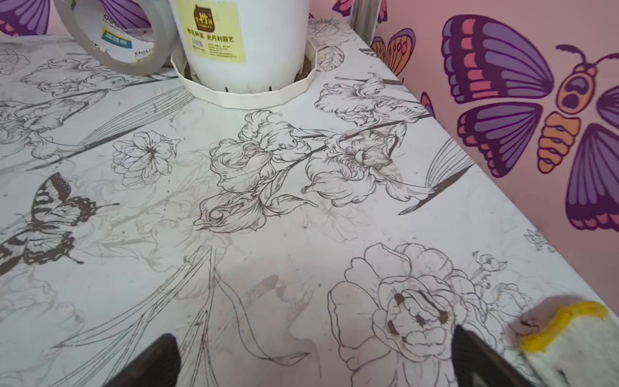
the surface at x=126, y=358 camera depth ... 15.8 cm
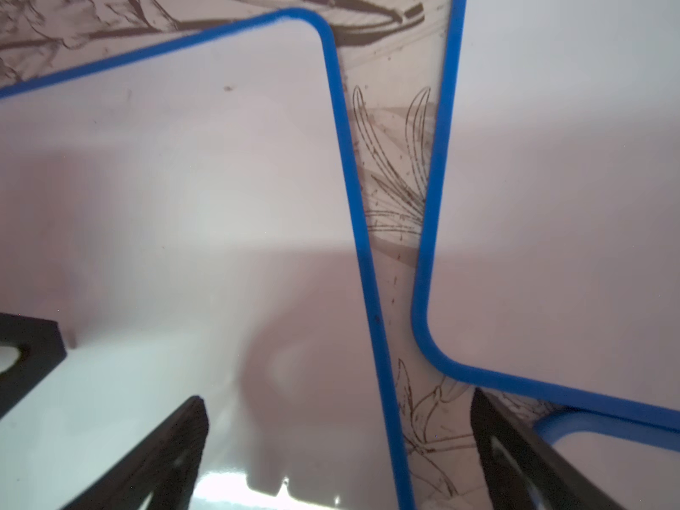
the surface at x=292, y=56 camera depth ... 13.5 cm
